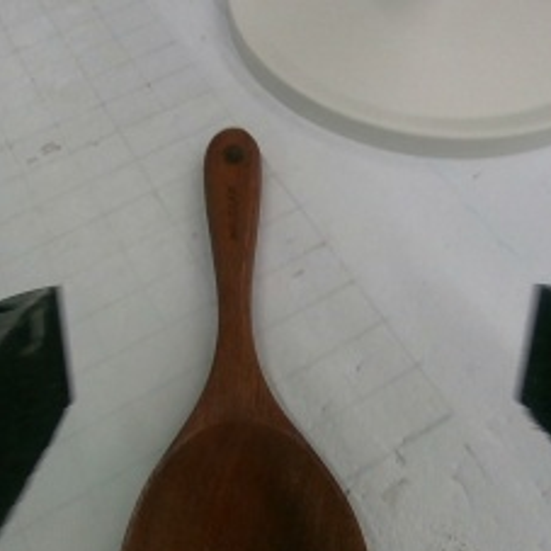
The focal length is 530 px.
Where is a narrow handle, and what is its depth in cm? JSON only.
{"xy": [231, 151], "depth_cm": 21.7}
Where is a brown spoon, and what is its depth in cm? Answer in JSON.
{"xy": [243, 515], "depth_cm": 15.7}
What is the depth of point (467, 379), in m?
0.184
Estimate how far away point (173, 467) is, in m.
0.162
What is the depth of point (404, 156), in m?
0.227
